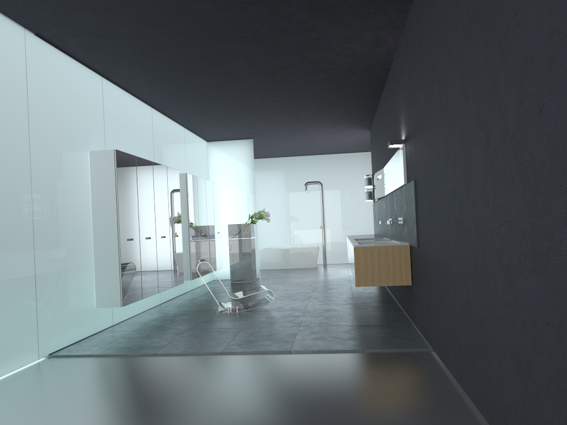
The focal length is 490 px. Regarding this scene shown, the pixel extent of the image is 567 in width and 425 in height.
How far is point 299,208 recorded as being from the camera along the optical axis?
16937 millimetres

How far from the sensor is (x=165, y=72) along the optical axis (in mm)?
7400

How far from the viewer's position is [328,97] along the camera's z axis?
30.5 feet

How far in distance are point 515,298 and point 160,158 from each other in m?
8.20

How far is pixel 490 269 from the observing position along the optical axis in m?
3.05

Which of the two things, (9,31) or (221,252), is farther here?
(221,252)

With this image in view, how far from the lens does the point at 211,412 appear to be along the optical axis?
377 cm

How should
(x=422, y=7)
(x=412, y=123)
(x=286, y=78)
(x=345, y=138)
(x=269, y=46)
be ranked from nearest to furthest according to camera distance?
1. (x=422, y=7)
2. (x=412, y=123)
3. (x=269, y=46)
4. (x=286, y=78)
5. (x=345, y=138)

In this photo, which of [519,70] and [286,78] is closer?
[519,70]

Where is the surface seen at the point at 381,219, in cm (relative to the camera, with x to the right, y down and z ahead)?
(208, -7, 1040)

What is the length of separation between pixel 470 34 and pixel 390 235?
5.83 m

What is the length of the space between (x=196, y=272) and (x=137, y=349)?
4.66 m

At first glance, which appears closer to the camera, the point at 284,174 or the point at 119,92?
the point at 119,92

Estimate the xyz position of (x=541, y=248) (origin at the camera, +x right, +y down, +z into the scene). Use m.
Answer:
(1.19, 0.12, 2.27)

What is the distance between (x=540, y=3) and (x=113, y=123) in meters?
6.79

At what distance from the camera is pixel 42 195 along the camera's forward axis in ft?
19.0

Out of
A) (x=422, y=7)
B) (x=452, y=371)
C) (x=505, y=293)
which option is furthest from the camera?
(x=422, y=7)

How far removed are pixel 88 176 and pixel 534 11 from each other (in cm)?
606

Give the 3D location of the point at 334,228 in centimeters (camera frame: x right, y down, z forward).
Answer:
(175, 17, 1680)

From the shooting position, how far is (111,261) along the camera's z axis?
689 cm

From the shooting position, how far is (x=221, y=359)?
527 centimetres

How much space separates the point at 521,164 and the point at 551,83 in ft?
1.58

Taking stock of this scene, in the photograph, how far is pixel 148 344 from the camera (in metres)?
6.07
